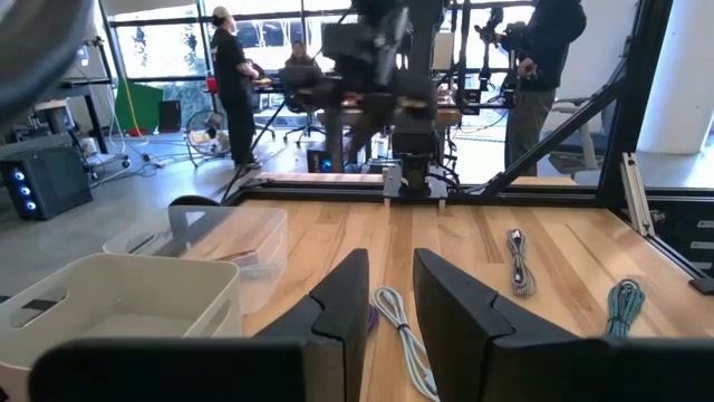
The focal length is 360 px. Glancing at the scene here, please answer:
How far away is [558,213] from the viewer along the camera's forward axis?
65.1cm

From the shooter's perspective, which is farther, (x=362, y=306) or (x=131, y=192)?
(x=131, y=192)

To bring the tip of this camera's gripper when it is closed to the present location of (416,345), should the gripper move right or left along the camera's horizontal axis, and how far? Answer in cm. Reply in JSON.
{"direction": "right", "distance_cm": 4.8}

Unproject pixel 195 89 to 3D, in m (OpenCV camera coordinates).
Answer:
(-1.918, -1.341, 4.212)

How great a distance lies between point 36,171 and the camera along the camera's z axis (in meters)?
2.750

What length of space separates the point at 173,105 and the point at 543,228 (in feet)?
15.385

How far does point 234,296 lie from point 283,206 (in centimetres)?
38.9

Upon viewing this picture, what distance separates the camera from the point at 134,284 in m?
0.408

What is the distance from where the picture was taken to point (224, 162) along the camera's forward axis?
161.63 inches

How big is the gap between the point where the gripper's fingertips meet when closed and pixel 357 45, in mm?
316

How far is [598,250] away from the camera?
530 mm

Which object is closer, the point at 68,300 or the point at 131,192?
the point at 68,300

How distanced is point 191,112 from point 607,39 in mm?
4443

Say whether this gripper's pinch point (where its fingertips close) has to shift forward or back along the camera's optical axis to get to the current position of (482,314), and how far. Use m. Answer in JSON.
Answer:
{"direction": "back", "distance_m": 0.043}

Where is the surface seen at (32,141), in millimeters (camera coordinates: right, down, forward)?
(-2828, -546, 3096)

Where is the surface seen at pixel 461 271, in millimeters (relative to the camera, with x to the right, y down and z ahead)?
(25, 16, 87)

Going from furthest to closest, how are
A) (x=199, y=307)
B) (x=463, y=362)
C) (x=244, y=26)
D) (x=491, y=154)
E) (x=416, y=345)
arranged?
(x=244, y=26) → (x=491, y=154) → (x=199, y=307) → (x=416, y=345) → (x=463, y=362)

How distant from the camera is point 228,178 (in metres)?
3.644

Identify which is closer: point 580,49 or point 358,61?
point 358,61

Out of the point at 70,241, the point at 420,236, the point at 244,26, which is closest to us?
the point at 420,236

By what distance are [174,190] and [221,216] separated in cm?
315.3

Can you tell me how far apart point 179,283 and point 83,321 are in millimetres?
115

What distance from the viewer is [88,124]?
12.764 ft

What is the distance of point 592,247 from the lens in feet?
1.764

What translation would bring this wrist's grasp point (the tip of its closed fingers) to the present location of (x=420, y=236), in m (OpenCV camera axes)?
(0.089, 0.033, 0.483)

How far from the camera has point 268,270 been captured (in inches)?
17.69

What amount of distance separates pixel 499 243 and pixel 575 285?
0.126m
